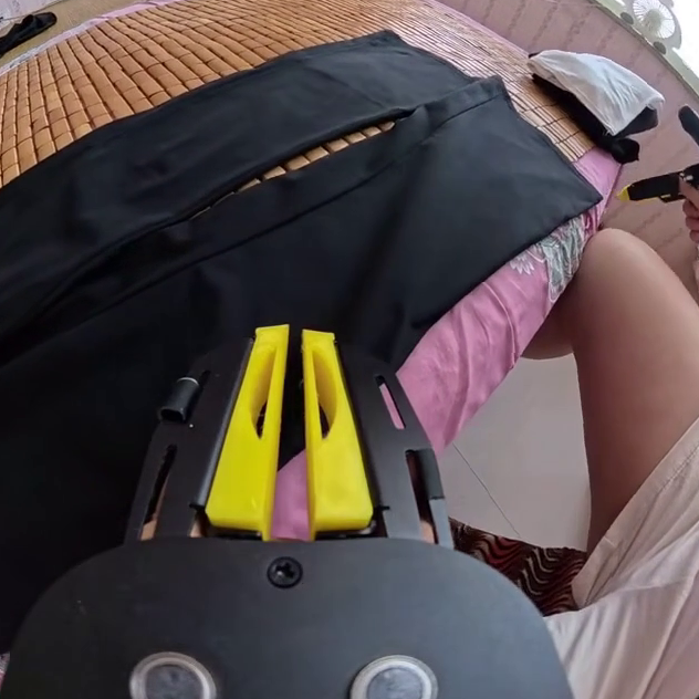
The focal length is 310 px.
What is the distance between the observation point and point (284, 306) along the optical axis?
20.1 centimetres

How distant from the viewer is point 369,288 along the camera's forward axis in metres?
0.22

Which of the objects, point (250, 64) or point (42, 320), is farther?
point (250, 64)

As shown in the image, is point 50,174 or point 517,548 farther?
point 517,548

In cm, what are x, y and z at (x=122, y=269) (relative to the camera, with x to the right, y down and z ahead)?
(-15.9, -5.5, 17.6)

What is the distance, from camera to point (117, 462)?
0.484 feet

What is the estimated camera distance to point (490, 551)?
1.259 feet

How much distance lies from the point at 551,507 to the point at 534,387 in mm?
408

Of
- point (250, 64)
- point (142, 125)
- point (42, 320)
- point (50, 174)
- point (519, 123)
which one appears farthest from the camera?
point (519, 123)

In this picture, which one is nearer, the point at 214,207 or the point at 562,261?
the point at 214,207

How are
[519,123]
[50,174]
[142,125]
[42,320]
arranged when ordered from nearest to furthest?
[42,320], [50,174], [142,125], [519,123]

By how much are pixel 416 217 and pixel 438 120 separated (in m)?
0.19

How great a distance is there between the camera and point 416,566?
5.2 cm

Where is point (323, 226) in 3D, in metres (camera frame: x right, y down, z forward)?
(-0.018, -0.094, 0.225)

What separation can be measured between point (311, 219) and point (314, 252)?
0.102 ft

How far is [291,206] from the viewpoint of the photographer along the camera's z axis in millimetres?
226

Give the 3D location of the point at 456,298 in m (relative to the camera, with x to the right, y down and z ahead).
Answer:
(0.087, -0.040, 0.243)

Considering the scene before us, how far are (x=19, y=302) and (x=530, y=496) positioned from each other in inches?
47.19

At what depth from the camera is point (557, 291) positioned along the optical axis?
1.106 feet

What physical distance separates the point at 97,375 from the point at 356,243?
8.05 inches

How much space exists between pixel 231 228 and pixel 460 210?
20.3 centimetres

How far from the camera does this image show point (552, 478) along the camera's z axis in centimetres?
89.7

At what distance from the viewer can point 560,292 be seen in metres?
0.34
